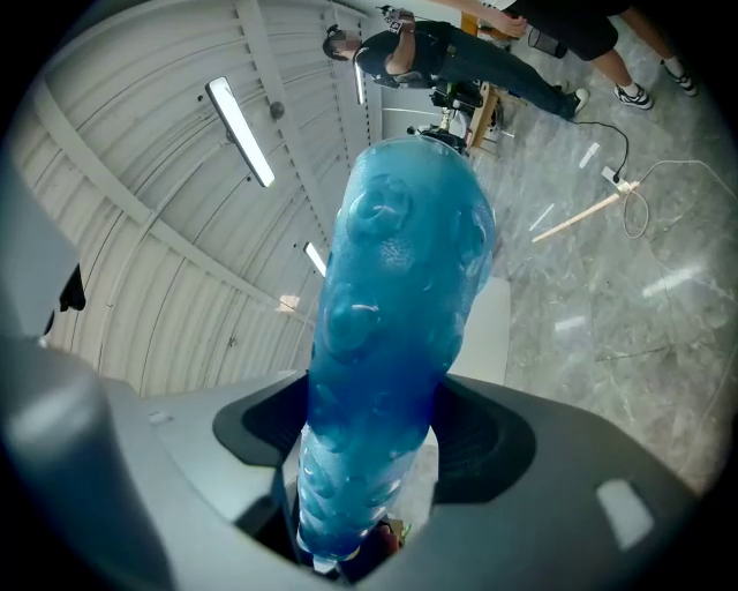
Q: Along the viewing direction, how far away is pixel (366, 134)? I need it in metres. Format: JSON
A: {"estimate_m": 4.189}
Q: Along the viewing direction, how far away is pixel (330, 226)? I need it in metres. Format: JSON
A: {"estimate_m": 3.609}
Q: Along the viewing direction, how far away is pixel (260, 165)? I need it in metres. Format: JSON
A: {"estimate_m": 1.384}
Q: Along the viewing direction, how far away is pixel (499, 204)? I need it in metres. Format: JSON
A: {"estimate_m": 1.702}
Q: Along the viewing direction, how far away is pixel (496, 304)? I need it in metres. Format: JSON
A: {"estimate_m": 1.263}
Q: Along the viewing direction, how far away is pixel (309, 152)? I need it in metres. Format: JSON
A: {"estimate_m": 2.444}
